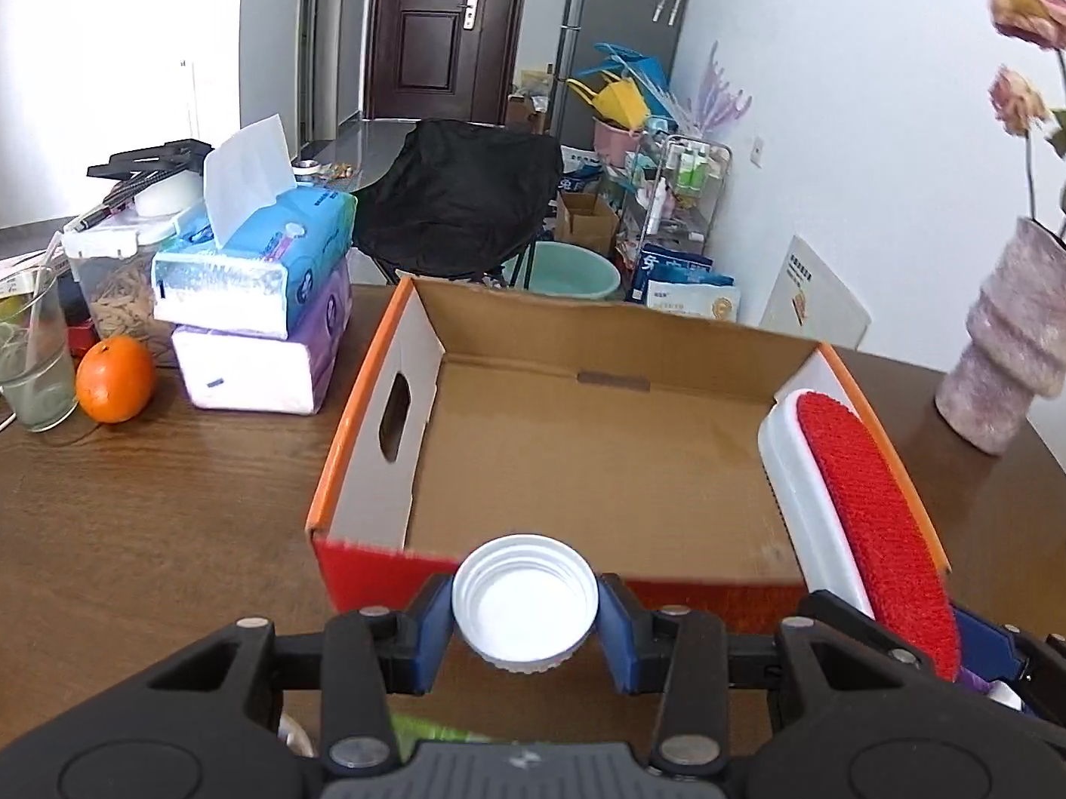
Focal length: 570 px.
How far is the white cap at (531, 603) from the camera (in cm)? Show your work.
Actual span ≈ 3.4 cm
Edges: (452, 603), (597, 603)
Span in the image = 597 - 452 = 145 px
Depth = focal length * actual span / span in the image = 570 * 3.4 / 145 = 13.4 cm
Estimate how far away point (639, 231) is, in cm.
189.9
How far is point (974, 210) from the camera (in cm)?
68.9
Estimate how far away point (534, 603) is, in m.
0.131
